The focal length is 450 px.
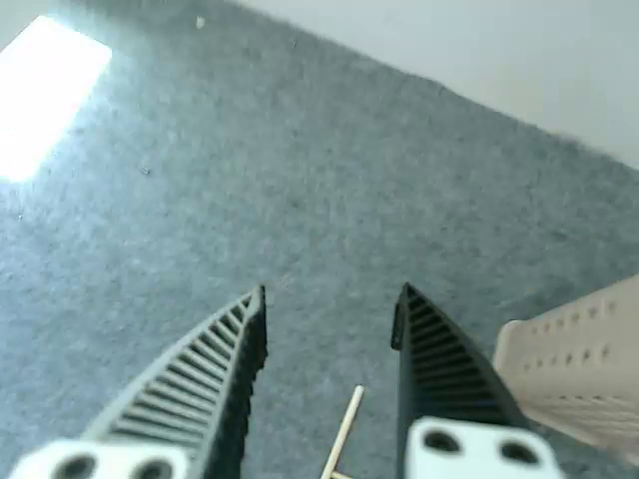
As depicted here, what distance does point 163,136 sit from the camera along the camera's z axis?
0.430 m

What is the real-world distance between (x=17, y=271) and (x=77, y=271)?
5.1cm

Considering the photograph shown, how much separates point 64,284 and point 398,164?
30.4cm

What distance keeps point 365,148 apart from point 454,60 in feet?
0.422

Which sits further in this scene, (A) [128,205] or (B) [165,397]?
(A) [128,205]

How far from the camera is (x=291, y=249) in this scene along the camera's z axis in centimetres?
37.8

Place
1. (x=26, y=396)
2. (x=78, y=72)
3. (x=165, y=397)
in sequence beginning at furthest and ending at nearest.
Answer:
(x=78, y=72) > (x=26, y=396) > (x=165, y=397)

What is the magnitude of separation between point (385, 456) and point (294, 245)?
174 mm

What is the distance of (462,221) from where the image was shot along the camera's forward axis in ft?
1.295

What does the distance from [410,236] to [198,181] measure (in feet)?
0.644

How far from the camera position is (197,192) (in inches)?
15.87

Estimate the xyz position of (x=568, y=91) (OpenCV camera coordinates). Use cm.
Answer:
(23.1, -13.8, 41.6)

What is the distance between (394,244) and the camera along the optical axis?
38.3cm

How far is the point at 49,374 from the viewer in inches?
13.27

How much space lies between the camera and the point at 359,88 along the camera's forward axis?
1.482 ft

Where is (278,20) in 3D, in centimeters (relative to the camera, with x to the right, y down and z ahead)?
(-4.2, -23.5, 48.2)

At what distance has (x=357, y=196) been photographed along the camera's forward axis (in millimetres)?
402

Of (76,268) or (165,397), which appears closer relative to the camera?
(165,397)

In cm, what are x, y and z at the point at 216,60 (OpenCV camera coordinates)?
(-10.4, -18.6, 46.5)

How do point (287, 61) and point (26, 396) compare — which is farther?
point (287, 61)

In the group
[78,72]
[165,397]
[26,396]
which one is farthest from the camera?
[78,72]

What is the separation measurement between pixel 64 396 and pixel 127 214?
5.99 inches

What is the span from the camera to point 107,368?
0.339 meters
